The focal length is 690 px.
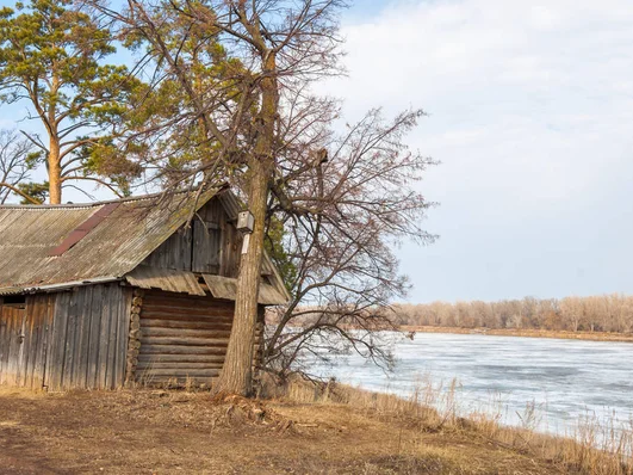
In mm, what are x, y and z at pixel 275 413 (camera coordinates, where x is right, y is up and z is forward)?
(-678, -2937, 11531)

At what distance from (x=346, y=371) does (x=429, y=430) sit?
21.0m

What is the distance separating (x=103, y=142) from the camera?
24544 mm

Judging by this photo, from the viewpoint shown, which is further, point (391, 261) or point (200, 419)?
point (391, 261)

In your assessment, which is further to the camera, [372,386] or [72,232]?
[372,386]

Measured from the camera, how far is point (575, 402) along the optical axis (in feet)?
74.1

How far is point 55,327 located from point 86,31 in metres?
6.12

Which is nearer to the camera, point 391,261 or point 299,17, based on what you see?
point 299,17

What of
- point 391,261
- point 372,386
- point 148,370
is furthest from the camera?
point 372,386

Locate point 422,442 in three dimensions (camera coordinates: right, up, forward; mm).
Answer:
(1631, -3145, 10647)

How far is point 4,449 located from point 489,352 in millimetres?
42667

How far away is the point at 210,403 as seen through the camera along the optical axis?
1207 centimetres

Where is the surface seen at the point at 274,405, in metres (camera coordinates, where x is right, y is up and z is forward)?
(-0.83, -3.32, 13.69)

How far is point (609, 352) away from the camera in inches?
1946

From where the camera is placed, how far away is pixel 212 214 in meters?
16.2

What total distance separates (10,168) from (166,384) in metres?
19.9

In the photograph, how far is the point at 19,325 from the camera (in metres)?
15.3

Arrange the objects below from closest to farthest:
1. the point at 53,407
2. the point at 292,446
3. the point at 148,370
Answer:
1. the point at 292,446
2. the point at 53,407
3. the point at 148,370

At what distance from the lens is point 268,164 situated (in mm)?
12935

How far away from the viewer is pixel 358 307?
20.1 m

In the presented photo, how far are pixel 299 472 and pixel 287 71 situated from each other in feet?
24.4

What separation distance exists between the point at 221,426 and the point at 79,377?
193 inches

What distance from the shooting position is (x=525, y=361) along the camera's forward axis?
131ft
